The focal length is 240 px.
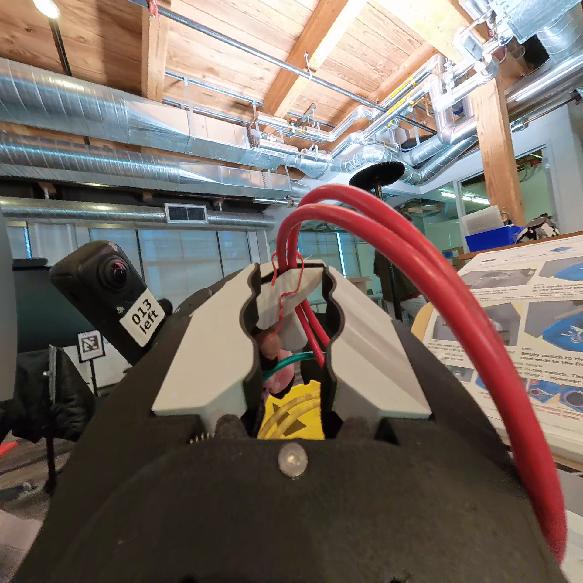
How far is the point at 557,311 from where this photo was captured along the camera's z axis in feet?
1.123

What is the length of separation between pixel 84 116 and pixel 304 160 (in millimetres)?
2286

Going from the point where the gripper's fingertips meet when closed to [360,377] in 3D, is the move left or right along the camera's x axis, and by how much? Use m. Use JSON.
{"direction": "right", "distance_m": 0.019}

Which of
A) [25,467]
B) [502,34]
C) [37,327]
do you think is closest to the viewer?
[502,34]

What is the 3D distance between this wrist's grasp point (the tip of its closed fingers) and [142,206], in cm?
484.1

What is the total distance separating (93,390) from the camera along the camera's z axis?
8.535 ft

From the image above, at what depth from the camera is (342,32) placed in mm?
1999

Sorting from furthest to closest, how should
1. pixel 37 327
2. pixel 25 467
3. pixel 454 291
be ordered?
pixel 37 327 → pixel 25 467 → pixel 454 291

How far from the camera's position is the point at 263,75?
2.601 metres

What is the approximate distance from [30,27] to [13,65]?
1.537ft

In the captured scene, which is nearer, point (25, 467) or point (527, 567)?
point (527, 567)

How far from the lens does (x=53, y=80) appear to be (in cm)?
188.6

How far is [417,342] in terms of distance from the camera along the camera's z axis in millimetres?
83

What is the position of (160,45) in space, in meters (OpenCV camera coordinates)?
(-1.014, -1.909, 1.897)

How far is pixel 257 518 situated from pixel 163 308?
22.3 centimetres

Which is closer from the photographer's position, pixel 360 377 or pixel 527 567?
pixel 527 567

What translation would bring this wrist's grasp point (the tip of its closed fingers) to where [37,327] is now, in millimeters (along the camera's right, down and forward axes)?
(-2896, 421, 2633)

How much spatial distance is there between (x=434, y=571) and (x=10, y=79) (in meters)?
3.105

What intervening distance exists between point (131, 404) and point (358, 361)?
64 mm

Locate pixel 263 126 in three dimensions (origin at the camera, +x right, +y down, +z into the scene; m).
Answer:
(-0.343, -2.032, 3.018)

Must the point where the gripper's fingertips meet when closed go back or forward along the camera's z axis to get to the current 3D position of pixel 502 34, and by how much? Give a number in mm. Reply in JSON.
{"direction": "forward", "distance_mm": 1546}

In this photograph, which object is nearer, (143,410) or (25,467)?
(143,410)

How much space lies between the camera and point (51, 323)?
9.344ft

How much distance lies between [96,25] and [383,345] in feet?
10.785

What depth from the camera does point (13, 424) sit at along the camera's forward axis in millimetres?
1585

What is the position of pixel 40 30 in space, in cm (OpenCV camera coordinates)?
(-200.8, -209.1, 195.9)

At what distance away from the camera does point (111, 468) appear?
0.168 ft
